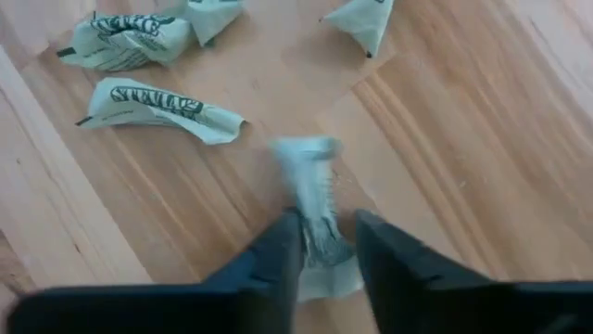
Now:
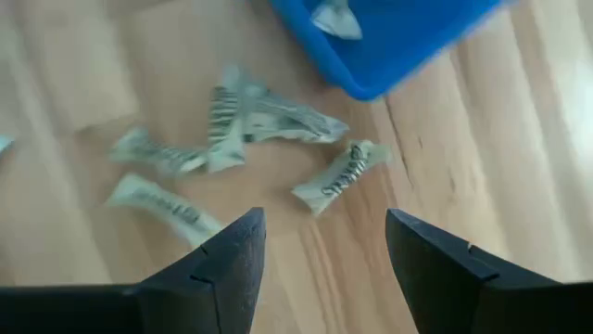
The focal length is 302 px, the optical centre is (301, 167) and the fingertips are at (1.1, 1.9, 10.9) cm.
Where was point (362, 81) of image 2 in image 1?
out of view
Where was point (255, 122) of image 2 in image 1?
out of view
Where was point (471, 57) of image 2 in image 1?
out of view
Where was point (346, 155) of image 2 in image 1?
out of view
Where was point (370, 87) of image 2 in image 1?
out of view
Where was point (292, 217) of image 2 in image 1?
[338, 74]
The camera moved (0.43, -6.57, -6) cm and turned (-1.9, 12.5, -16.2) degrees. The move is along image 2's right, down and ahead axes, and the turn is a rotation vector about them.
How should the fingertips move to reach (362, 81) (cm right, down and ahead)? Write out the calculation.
Same point in image 1: out of view, so can't triangulate
Depth ≈ 11.4 cm
Right of the camera = (x − centre x) × depth ÷ focal length = (362 − 301) × 11.4 ÷ 302 = 2.3 cm
Down from the camera = (y − centre y) × depth ÷ focal length = (81 − 167) × 11.4 ÷ 302 = -3.2 cm
Offset = (right, down, depth) − fingertips = (2.3, -3.2, 11.4) − (1.1, 1.9, 10.9) = (1.2, -5.1, 0.5) cm
Between the fingers? no
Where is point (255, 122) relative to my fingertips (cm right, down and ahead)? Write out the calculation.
Same point in image 1: out of view, so can't triangulate
Depth ≈ 16.2 cm
Right of the camera = (x − centre x) × depth ÷ focal length = (255 − 301) × 16.2 ÷ 302 = -2.5 cm
Down from the camera = (y − centre y) × depth ÷ focal length = (122 − 167) × 16.2 ÷ 302 = -2.4 cm
Offset = (right, down, depth) − fingertips = (-2.5, -2.4, 16.2) − (1.1, 1.9, 10.9) = (-3.6, -4.3, 5.3) cm
Between the fingers? no
